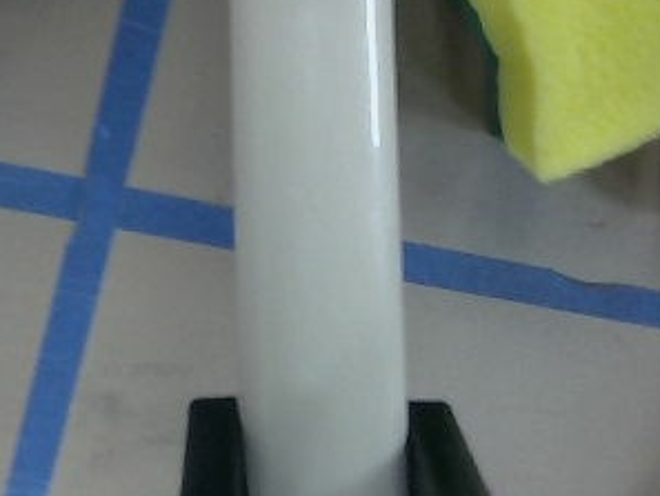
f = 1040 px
Weighing the spot at pixel column 152, row 234 against the spot at pixel column 458, row 408 for camera distance, the nearer is the spot at pixel column 152, row 234.
The spot at pixel column 25, row 92 has a depth from the camera of 21cm.
From the viewpoint of this photo, the spot at pixel column 321, row 477 is 13cm away.
